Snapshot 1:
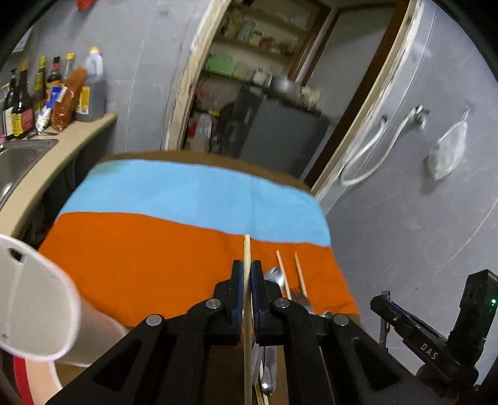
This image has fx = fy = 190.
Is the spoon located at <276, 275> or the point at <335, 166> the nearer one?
The spoon located at <276, 275>

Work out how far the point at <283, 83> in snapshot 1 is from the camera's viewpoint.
Approx. 1.081 meters

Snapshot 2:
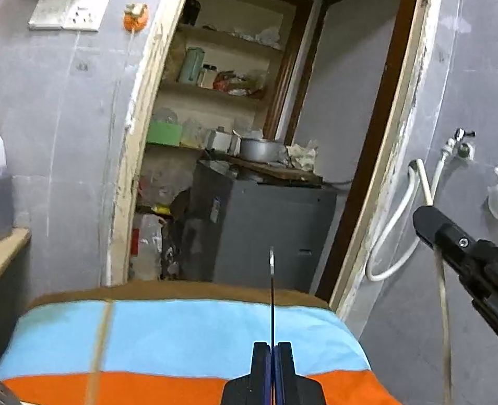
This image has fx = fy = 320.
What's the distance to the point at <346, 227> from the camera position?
Approx. 1.040 meters

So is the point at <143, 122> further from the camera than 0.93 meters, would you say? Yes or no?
No

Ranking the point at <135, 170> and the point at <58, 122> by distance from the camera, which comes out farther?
The point at <135, 170>

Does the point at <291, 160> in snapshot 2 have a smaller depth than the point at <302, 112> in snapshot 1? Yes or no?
No

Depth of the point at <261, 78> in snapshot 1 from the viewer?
Approx. 1.437 meters

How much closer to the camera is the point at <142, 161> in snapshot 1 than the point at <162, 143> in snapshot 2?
1.475 meters

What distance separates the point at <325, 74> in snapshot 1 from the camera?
Approx. 1.110 meters

